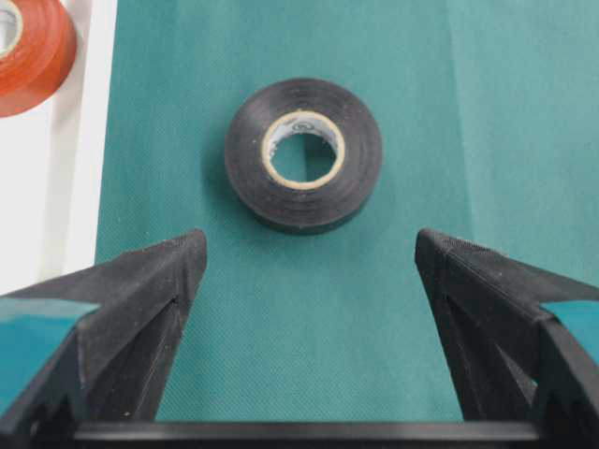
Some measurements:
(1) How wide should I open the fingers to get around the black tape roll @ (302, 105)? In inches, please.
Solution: 2.7
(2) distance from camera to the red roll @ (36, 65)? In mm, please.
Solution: 274
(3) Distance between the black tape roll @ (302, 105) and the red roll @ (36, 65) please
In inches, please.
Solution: 4.9
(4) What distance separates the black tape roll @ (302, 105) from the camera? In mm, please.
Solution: 268
